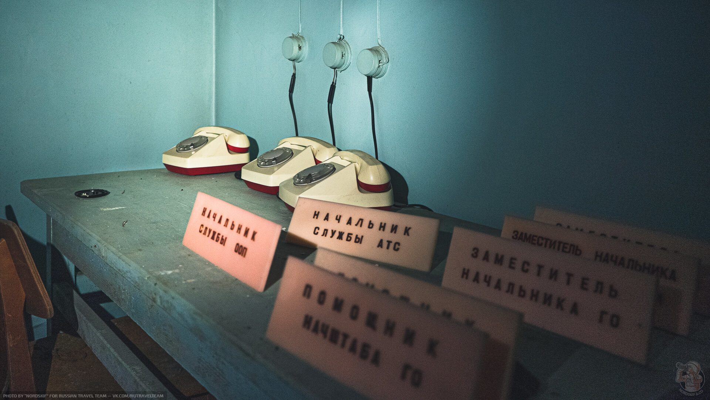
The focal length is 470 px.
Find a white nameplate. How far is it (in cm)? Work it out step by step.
Location: (557, 291)
Opposite edges: (450, 253), (650, 323)
Apparent size = √((650 − 450)² + (323 − 253)²) = 212 px
True size ≈ 23.3 cm
Distance = focal length × true size / apparent size = 470 × 23.3 / 212 = 51.7 cm
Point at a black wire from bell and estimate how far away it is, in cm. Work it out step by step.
Location: (372, 113)
Opposite edges: (368, 76), (376, 159)
Apparent size = √((376 − 368)² + (159 − 76)²) = 83 px
True size ≈ 17.8 cm
Distance = focal length × true size / apparent size = 470 × 17.8 / 83 = 100.8 cm
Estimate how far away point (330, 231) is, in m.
0.672
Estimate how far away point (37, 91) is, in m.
1.085
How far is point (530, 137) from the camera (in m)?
0.814
